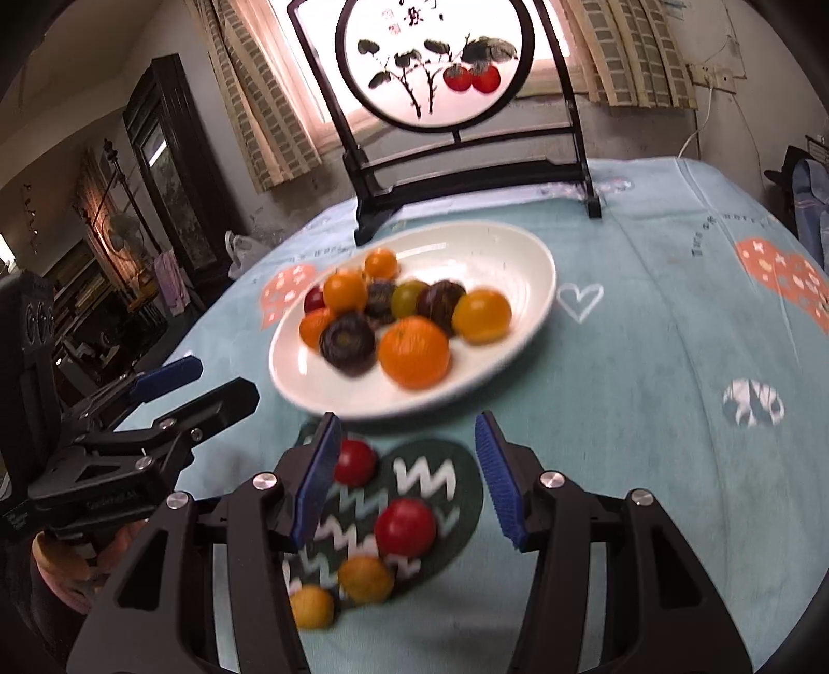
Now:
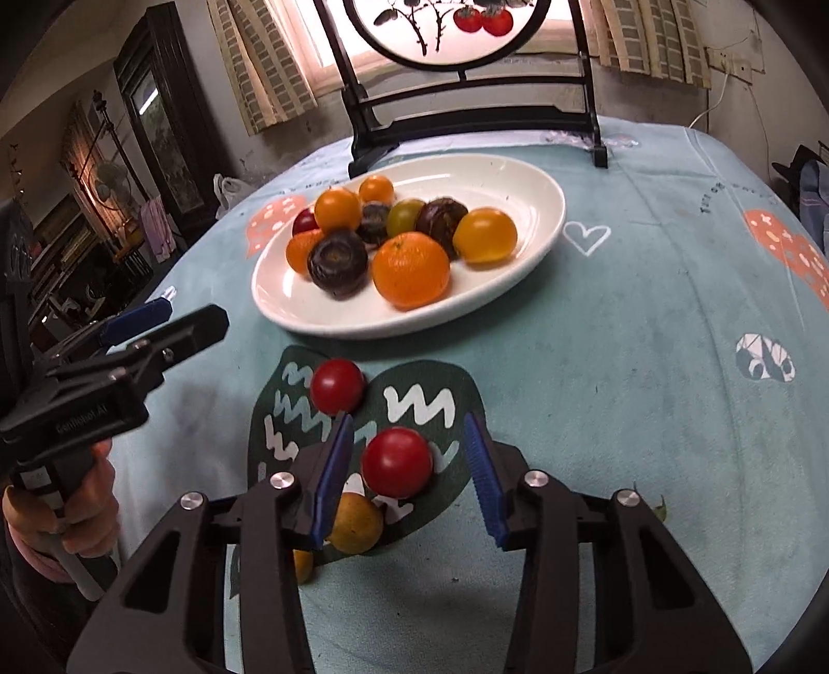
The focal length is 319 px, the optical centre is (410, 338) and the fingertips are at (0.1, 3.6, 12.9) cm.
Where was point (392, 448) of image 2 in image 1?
[402, 514]
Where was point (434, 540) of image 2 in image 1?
[439, 591]
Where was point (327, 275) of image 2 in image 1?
[338, 357]
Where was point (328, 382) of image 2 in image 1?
[343, 457]
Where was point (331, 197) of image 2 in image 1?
[338, 281]
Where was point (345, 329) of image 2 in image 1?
[357, 412]
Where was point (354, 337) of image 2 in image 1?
[365, 418]
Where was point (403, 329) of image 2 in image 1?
[409, 410]
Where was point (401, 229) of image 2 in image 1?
[404, 312]
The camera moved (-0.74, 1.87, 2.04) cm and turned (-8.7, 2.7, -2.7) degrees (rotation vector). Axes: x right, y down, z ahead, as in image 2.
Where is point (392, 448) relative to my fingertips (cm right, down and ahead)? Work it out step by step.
Match in image 1: (402, 514)
Lens distortion: too large to triangulate
Depth ≈ 12.3 cm
Right of the camera ≈ -0.7 cm
Down from the camera ≈ 4.4 cm
Offset = (right, down, depth) - fingertips = (-0.7, 4.4, 12.3) - (0.1, 3.6, 12.9) = (-0.8, 0.8, -0.6) cm
Between the fingers? yes
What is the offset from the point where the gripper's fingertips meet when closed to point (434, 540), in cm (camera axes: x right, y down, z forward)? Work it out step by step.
Match in image 1: (439, 591)
Lens distortion: large, but it has little effect on this depth
With the camera's turn undone = (439, 591) rotated by (8.7, -2.7, 2.7) degrees = (412, 520)
Disparity in x = 412 - 434 = -22 px
Pixels from centre = 412 - 410 = 2 px
Depth = (focal length · move right - pixels from centre · move ahead) / disparity = (319 · (-0.74) - 2 · 2.04) / (-22) = (-236.06 - 4.08) / (-22) = -240.14 / (-22) = 10.9 cm
Right of the camera ≈ 1.0 cm
Down from the camera ≈ 8.1 cm
Offset = (right, down, depth) - fingertips = (1.0, 8.1, 10.9) - (0.1, 3.6, 12.9) = (0.9, 4.5, -2.0) cm
Between the fingers? no
